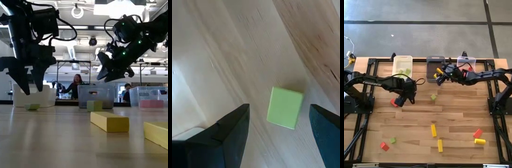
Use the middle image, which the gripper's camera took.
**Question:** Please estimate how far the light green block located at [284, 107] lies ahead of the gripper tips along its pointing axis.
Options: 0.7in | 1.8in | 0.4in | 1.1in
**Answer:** 1.1in

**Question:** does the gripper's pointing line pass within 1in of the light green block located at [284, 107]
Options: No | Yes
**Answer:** Yes

